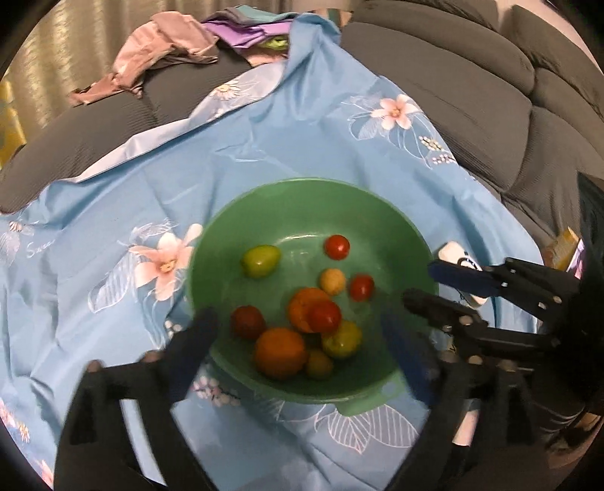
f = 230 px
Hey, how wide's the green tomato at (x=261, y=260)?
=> Approx. 1.6 inches
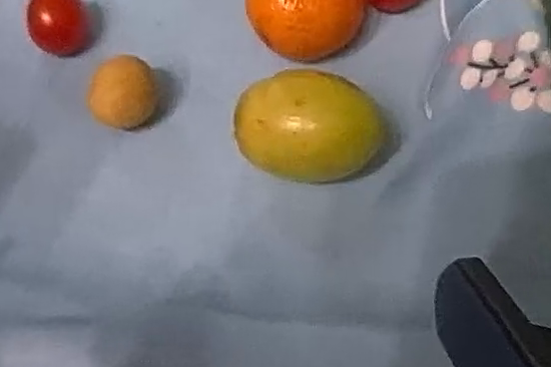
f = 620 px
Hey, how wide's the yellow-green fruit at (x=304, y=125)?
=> Approx. 1.8 inches
